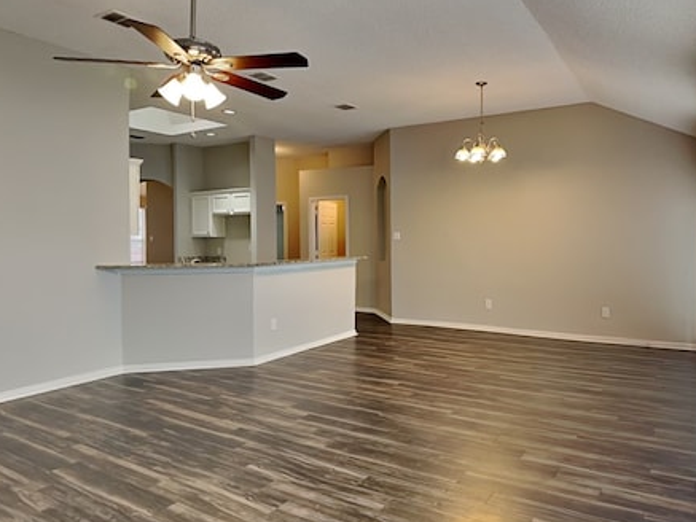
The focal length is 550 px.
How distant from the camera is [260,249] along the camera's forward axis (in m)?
8.45

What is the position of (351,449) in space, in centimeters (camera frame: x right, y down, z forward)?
(2, 107, 309)

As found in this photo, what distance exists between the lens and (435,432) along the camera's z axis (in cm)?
332

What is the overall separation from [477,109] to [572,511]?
5.12m

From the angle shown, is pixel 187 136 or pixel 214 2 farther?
pixel 187 136

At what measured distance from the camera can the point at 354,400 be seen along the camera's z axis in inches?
160

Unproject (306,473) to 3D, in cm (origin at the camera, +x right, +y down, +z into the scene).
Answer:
(-21, 108, 278)

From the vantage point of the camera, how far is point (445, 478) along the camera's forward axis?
2.67m

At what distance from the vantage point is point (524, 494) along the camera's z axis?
2469 millimetres

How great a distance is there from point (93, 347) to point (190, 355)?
2.64 ft

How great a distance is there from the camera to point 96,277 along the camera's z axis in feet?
16.1

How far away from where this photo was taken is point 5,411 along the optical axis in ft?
13.1

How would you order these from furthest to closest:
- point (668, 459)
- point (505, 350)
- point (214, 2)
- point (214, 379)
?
point (505, 350)
point (214, 379)
point (214, 2)
point (668, 459)

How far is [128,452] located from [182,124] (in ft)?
18.9

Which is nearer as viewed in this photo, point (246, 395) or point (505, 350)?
point (246, 395)

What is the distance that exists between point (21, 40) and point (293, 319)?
333cm

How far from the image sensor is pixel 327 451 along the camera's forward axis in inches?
121

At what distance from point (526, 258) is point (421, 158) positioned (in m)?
2.00

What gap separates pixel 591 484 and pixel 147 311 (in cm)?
399

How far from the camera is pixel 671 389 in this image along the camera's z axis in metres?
4.12

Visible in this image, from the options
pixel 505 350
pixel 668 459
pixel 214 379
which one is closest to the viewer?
pixel 668 459

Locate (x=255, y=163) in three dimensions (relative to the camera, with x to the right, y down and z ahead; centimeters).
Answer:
(-137, -146, 833)

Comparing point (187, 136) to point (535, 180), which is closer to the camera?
point (535, 180)
